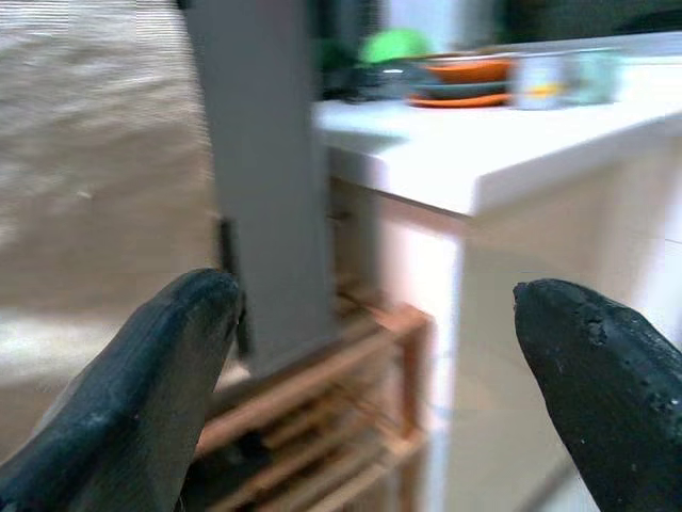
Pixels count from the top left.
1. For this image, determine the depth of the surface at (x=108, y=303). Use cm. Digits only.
26.2
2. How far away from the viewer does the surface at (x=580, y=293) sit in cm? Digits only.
8.1
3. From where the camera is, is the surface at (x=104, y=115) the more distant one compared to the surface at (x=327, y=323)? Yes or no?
No.
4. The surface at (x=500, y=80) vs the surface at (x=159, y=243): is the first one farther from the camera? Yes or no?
Yes.
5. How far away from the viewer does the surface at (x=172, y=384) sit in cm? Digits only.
6.8
